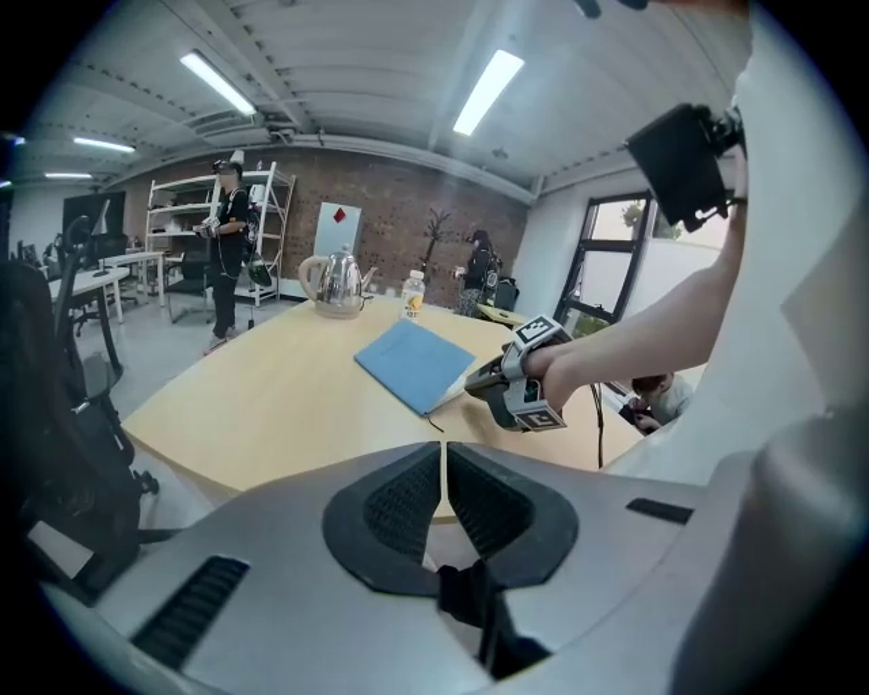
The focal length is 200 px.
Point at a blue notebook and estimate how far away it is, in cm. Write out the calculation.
Pixel: (412, 360)
Edge pixels: (390, 389), (435, 335)
Apparent size = √((435 − 390)² + (389 − 335)²) = 70 px
Real size ≈ 13.6 cm
Distance = focal length × real size / apparent size = 200 × 13.6 / 70 = 38.9 cm
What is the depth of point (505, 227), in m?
3.15
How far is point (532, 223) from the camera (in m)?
3.00
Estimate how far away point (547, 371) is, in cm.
24.6
